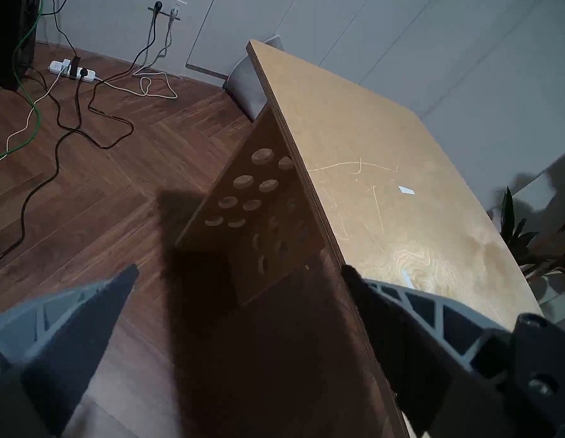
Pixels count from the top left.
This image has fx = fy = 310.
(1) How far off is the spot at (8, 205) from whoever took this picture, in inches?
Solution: Around 31.3 inches
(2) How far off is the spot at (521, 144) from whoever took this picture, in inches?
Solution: Around 60.0 inches
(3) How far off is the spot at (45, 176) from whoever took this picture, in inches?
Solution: Around 36.1 inches
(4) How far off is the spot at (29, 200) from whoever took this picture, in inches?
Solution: Around 33.4 inches
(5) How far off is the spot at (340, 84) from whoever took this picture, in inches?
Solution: Around 27.8 inches
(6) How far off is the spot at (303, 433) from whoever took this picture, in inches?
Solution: Around 39.3 inches
